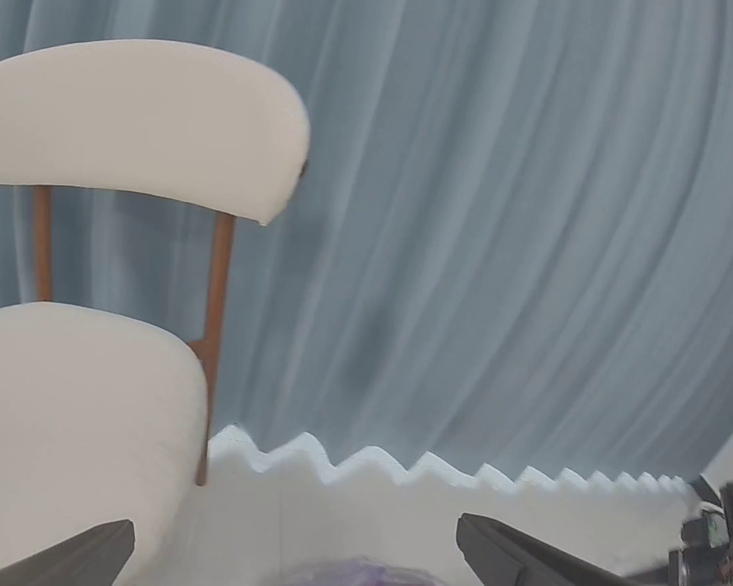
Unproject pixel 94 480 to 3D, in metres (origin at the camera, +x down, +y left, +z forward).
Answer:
(0.140, 0.205, 0.187)

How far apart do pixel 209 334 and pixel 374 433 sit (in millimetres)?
578

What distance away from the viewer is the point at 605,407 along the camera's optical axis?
0.973m

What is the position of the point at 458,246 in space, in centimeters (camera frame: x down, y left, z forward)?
(-9.2, -18.2, 69.9)

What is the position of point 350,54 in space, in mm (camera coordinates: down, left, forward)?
(-384, 9, 516)

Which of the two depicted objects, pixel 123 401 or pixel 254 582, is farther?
pixel 254 582

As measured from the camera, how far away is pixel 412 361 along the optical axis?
2.654 feet

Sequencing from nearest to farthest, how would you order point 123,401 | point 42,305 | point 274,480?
point 123,401, point 42,305, point 274,480

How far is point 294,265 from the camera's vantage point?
640 millimetres

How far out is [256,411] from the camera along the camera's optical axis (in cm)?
74.1

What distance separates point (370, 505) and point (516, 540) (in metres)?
0.846

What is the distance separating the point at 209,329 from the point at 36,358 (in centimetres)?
25.1

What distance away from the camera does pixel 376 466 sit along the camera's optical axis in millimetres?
909

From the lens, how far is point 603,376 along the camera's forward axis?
894 millimetres

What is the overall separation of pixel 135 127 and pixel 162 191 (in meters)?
0.084

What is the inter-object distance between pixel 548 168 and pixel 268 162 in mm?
582

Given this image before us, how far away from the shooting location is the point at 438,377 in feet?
2.734

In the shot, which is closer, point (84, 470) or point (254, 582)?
point (84, 470)

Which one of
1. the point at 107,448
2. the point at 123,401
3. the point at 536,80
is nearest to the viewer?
the point at 107,448

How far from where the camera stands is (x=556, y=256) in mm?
769

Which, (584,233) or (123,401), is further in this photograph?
(584,233)

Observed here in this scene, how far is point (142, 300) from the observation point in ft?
1.899

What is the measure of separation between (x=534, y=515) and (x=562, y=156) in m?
1.000
